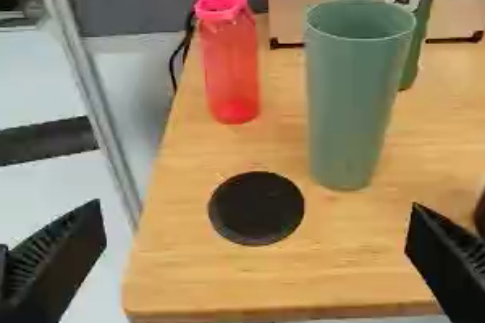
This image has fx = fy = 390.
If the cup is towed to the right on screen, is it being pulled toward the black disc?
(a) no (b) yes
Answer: a
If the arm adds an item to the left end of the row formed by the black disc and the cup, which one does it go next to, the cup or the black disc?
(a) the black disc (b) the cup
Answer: a
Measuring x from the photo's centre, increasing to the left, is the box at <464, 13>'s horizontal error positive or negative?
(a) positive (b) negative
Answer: b
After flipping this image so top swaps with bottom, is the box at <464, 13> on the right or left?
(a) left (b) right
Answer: b
